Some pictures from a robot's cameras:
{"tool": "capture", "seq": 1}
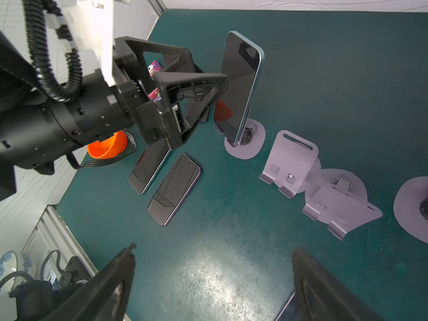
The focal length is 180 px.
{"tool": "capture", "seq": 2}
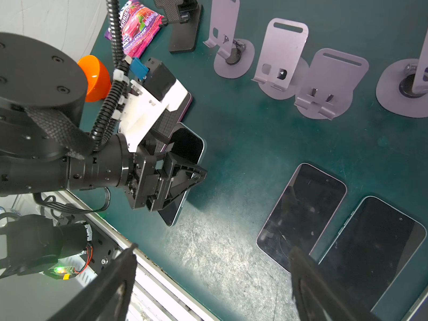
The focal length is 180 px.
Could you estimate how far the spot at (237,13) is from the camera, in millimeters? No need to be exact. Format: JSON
{"value_mm": 259}
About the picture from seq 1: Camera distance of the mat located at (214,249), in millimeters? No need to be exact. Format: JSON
{"value_mm": 345}
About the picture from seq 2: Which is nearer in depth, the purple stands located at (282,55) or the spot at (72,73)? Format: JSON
{"value": "spot at (72,73)"}
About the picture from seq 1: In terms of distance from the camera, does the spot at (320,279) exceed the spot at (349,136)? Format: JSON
{"value": false}
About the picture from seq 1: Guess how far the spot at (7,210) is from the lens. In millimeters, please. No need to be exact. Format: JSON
{"value_mm": 509}
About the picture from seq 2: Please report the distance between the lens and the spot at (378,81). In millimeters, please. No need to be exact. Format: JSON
{"value_mm": 275}
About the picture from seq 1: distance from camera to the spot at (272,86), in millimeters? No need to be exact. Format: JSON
{"value_mm": 383}
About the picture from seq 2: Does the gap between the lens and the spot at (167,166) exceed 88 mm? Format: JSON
{"value": true}
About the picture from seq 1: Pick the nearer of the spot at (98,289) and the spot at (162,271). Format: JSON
{"value": "spot at (98,289)"}
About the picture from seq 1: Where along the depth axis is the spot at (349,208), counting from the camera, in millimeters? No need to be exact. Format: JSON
{"value_mm": 214}
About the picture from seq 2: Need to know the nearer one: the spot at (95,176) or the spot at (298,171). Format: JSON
{"value": "spot at (95,176)"}
